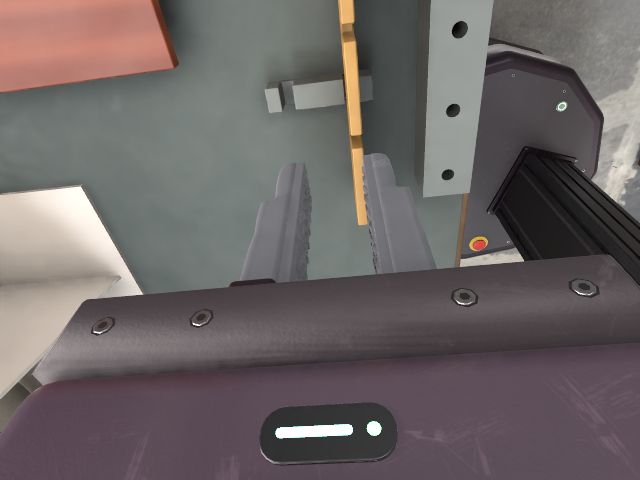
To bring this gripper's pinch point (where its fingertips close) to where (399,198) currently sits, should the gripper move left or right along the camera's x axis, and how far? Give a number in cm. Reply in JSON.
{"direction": "right", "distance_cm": 1.9}

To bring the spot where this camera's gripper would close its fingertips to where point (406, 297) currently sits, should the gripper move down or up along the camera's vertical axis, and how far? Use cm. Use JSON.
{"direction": "down", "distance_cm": 3.7}

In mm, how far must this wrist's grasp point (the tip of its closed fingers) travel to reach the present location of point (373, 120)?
92

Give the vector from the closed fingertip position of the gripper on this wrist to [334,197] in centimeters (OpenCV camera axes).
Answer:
(0.3, -0.4, 10.7)

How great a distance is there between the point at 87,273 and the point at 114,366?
0.29m

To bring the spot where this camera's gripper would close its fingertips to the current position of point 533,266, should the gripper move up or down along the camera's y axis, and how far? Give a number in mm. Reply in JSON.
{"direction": "down", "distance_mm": 31}

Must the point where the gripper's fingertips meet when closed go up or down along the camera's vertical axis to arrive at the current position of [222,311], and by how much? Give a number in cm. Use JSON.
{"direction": "down", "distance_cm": 4.0}

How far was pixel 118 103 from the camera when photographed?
0.758ft

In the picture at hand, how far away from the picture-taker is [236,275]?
316 millimetres

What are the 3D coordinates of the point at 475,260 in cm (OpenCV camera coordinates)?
(56.9, 7.5, 139.3)

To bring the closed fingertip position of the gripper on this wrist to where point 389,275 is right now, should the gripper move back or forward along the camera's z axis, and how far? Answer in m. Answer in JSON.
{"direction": "back", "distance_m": 0.084}

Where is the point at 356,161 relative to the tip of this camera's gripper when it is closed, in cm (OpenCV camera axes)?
(1.3, -1.6, 3.9)

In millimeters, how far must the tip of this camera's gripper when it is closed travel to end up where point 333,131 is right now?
89

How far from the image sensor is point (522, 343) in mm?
61

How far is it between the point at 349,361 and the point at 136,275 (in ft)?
0.98

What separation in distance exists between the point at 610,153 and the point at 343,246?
1.22m

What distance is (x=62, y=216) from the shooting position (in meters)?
0.28

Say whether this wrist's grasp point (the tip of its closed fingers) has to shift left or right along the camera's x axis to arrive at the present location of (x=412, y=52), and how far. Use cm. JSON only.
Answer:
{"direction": "right", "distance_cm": 4.5}

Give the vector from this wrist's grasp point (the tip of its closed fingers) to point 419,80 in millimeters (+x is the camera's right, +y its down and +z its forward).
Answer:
(48, -63, 49)

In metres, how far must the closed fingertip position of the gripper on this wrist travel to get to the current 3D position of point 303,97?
0.08
